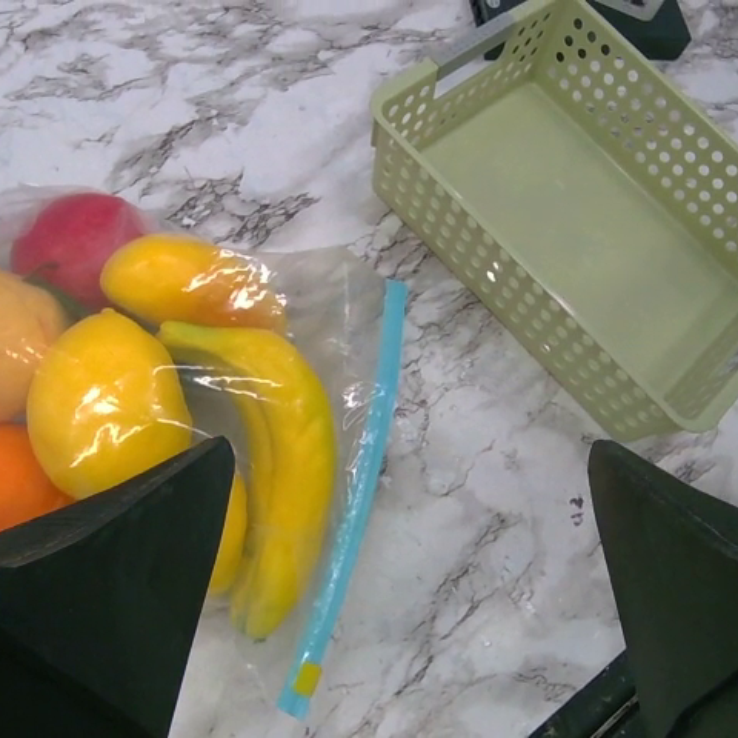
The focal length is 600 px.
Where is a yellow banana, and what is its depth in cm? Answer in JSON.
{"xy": [272, 385], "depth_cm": 30.1}
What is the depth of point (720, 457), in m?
0.45
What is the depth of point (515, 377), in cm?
43.3
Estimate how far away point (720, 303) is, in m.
0.49
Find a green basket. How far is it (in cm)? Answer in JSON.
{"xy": [644, 260], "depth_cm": 49.1}
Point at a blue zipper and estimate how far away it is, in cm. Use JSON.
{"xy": [306, 668], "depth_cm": 29.3}
